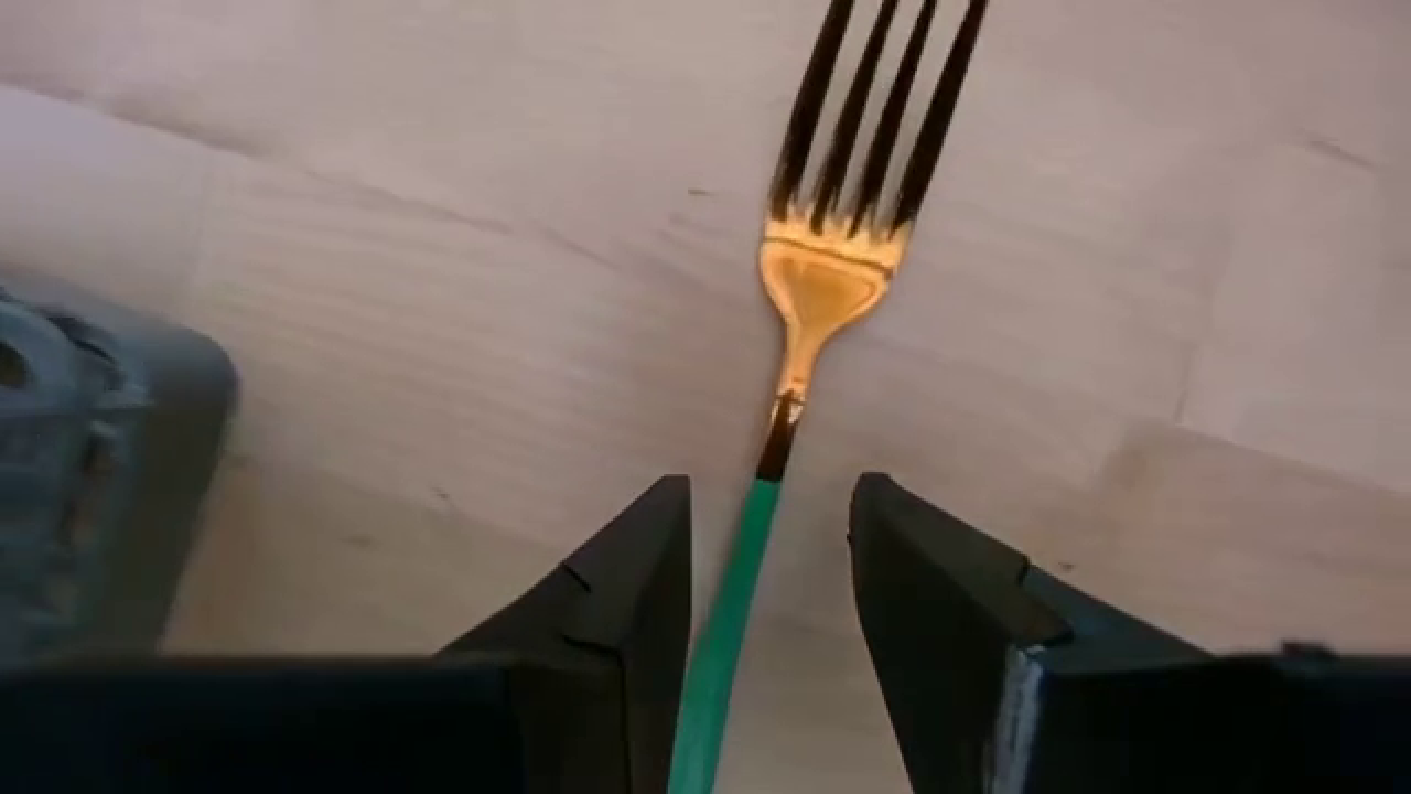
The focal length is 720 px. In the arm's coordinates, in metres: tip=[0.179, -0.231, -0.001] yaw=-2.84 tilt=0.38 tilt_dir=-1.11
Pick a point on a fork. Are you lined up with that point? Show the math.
Fork: at (827, 283)
Where the gripper would land: (772, 511)
Error right in the picture ~ 0.008 m
Error up in the picture ~ 0.037 m
Picture right, in the arm's axes = (cos(yaw), sin(yaw)) = (cos(-2.84), sin(-2.84)) = (-0.955, -0.297)
Picture up, in the arm's axes = (-sin(yaw), cos(yaw)) = (0.297, -0.955)
Move = error right * picture right + error up * picture up = 0.008 * (-0.955, -0.297) + 0.037 * (0.297, -0.955) = (0.003, -0.038) m
New position = tip + move = (0.179, -0.231) + (0.003, -0.038) = (0.182, -0.269) m
Distance to move = sqrt(0.003**2 + (-0.038)**2) = 0.038 m
Lined up (within 0.02 m)? 0.038 >= 0.02, so no
